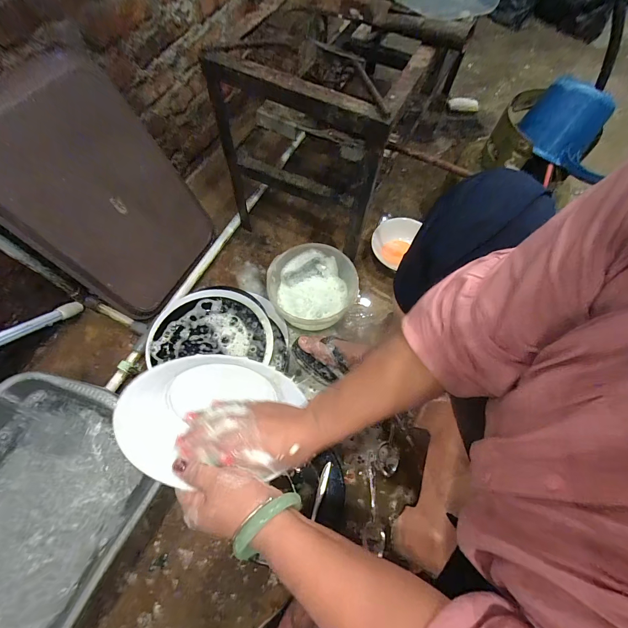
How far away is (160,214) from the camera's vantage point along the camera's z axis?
0.698m

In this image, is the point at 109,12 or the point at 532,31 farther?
the point at 532,31

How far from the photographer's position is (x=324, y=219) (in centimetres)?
90.2

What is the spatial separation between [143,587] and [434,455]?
1.750ft

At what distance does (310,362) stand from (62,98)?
0.620 meters

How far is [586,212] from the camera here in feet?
0.637

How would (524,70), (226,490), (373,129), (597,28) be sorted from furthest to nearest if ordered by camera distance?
(597,28)
(524,70)
(373,129)
(226,490)

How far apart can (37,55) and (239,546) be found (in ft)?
2.363

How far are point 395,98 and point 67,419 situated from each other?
0.723 meters

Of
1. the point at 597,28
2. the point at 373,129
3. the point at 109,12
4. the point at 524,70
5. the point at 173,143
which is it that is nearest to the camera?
the point at 373,129

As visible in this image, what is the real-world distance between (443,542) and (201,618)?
41.8cm

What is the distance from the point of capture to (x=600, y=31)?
1.120 meters

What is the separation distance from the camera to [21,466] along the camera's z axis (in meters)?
0.518

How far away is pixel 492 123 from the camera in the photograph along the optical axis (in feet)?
3.394

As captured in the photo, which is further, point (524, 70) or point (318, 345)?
point (524, 70)

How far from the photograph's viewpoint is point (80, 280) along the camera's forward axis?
58.4 cm

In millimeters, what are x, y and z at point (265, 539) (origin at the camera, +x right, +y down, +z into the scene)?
(-43, 199, 280)

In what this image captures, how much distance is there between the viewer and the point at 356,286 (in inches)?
29.58

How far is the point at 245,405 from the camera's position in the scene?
36.9cm

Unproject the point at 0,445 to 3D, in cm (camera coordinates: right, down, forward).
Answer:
(-50.8, 21.3, 51.4)

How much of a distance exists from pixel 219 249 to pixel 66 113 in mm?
356

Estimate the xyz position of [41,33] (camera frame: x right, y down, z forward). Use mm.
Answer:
(-403, -414, 469)
